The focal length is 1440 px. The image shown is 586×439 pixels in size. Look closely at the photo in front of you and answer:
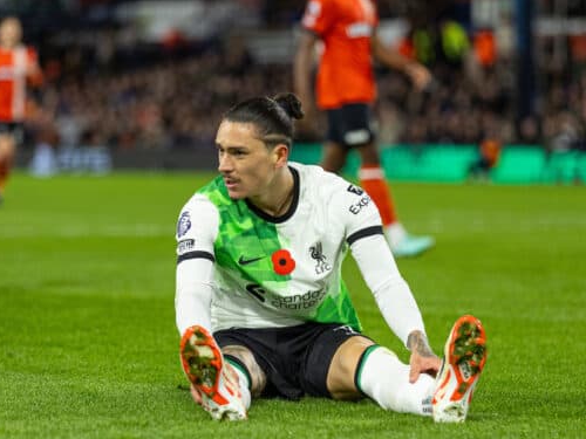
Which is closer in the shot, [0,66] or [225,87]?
[0,66]

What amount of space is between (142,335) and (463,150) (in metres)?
25.8

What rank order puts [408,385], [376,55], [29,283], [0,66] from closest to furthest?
[408,385], [29,283], [376,55], [0,66]

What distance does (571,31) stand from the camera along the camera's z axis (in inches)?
1376

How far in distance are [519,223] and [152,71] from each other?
2811cm

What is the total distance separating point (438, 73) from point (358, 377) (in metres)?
31.3

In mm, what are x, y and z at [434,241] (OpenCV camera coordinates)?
(1507, 238, 15400)

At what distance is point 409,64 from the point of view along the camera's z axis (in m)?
13.5

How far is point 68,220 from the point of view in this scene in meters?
19.3

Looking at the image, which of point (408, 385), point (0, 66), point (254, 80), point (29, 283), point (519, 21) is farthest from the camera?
point (254, 80)

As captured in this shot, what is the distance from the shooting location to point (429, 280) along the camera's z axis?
11.5 m

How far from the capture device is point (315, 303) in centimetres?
612

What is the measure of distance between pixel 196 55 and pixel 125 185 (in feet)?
47.4

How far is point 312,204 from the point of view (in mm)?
6046

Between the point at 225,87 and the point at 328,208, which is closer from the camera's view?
the point at 328,208

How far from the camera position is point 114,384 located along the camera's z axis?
648 cm

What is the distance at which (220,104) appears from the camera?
41686 millimetres

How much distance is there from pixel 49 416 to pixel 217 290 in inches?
40.8

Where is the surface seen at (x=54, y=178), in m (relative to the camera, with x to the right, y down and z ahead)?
(-6.12, -1.05, 37.09)

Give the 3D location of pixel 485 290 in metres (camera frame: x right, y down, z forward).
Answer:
(1.44, 0.53, 10.78)

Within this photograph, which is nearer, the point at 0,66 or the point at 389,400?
the point at 389,400

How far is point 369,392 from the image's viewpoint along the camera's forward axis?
576 centimetres

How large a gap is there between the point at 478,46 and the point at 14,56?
15192 mm
